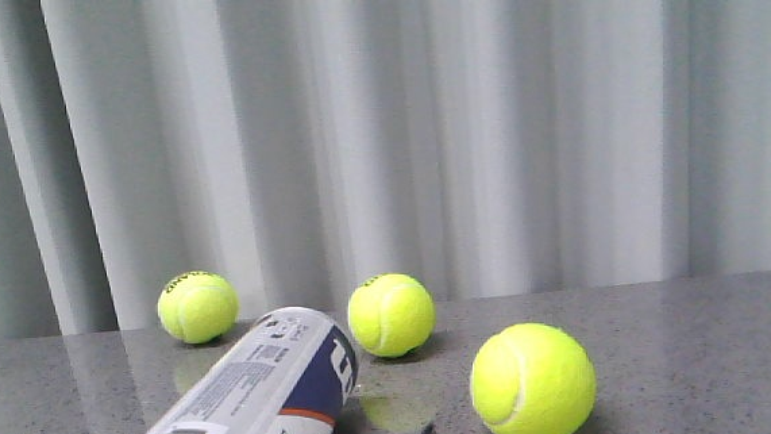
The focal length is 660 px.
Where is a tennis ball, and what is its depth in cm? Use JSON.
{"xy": [532, 386], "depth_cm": 33.7}
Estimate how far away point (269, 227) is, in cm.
65.5
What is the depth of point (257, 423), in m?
0.28
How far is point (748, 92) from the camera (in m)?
0.62
